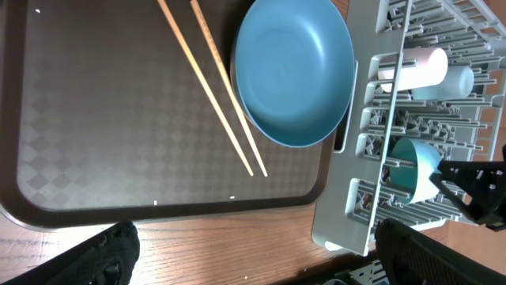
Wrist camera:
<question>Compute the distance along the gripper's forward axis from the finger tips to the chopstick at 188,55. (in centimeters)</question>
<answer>23.8</answer>
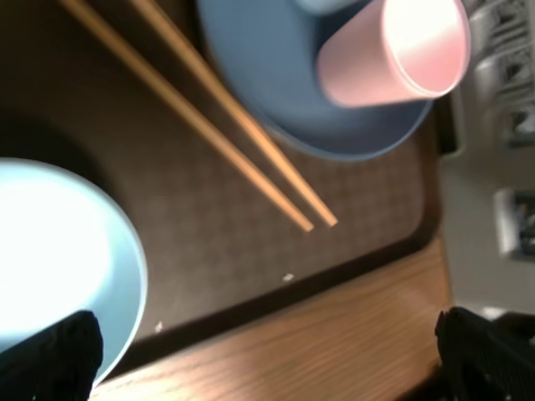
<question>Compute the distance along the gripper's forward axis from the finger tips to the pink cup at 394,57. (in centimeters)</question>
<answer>15.1</answer>
